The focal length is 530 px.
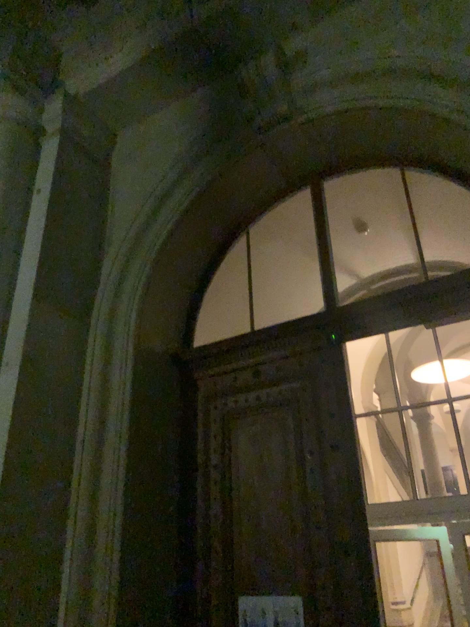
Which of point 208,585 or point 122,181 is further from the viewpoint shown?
point 122,181

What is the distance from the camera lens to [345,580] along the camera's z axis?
2.85m

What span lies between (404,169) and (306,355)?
1.51m

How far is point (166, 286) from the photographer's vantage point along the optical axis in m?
3.99

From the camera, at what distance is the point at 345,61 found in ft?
11.2

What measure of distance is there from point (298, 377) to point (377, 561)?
1169mm

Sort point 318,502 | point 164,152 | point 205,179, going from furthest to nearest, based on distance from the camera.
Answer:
point 164,152, point 205,179, point 318,502

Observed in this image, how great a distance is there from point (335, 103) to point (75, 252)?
6.96ft

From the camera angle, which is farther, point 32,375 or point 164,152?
point 164,152

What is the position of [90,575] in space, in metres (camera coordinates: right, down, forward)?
(-0.81, 1.52, 2.96)

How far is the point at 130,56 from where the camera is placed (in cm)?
407

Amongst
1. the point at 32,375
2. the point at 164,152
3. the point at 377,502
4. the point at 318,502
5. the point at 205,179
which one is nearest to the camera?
the point at 377,502

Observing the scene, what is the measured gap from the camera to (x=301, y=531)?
310 centimetres

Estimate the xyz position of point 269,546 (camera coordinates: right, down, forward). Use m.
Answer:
(0.21, 1.45, 3.18)

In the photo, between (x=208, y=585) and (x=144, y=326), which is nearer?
(x=208, y=585)

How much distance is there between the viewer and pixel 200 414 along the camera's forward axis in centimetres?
379

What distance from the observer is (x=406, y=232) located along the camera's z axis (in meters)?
4.78

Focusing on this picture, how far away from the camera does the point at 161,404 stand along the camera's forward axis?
3764 mm

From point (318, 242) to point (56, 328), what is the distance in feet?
6.33

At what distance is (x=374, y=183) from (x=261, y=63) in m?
1.29

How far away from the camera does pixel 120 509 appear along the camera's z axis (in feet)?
10.3

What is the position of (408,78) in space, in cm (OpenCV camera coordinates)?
(104, -136, 313)

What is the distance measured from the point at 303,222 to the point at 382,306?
65.4 inches
